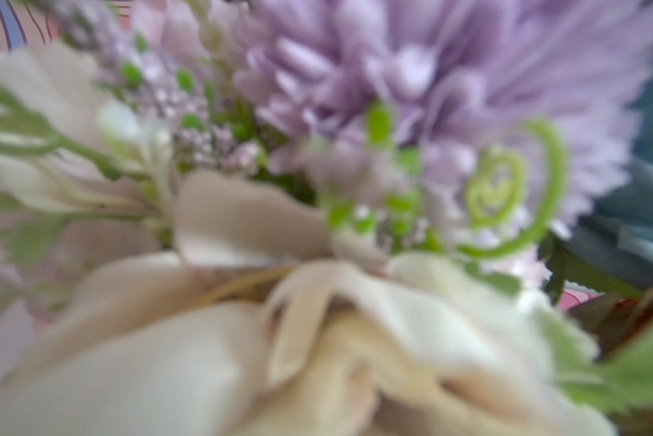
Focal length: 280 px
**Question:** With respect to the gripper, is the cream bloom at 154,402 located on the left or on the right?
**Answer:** Left.

